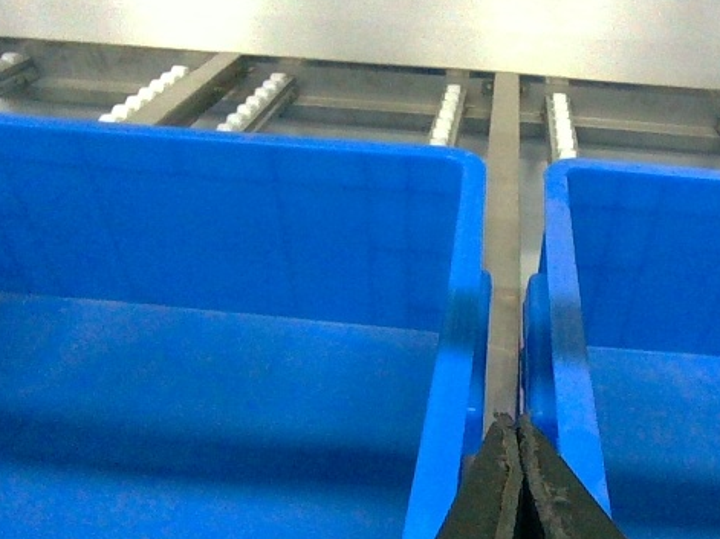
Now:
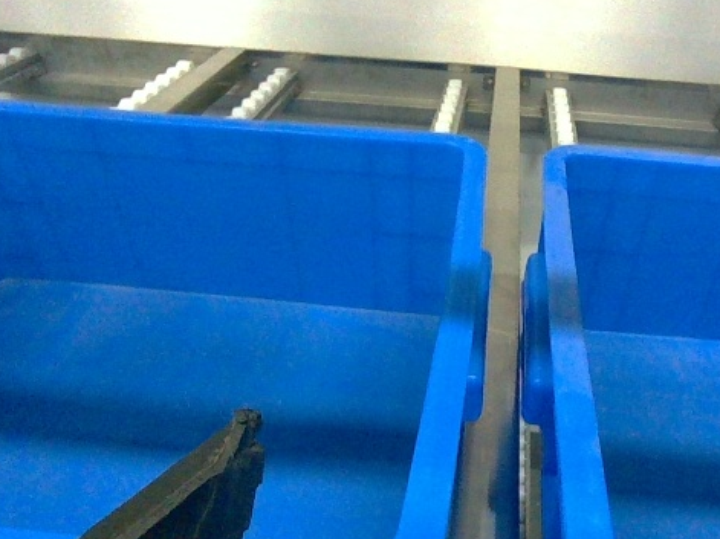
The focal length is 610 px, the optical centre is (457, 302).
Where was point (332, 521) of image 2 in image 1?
out of view
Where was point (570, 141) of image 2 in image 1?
[571, 149]
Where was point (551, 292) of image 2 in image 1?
[554, 318]
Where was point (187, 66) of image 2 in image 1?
[182, 71]
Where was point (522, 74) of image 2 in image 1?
[521, 79]
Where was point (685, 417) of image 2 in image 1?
[691, 438]
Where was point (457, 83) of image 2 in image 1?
[456, 88]
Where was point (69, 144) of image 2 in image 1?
[55, 157]
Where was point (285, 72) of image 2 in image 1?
[281, 77]
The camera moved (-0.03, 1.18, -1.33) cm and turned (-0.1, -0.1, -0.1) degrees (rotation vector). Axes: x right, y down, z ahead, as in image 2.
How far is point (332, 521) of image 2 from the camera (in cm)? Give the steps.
In image 1: out of view, so can't triangulate
Depth ~ 36.7 cm
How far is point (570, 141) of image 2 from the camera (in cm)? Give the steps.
In image 1: (571, 149)
Lens distortion: small
Without the rotation = (571, 149) rotated by (0.1, 0.1, 0.1) degrees = (572, 148)
Shift in y = 148 - 141 = 7 px, too small to triangulate
Depth ~ 85.3 cm
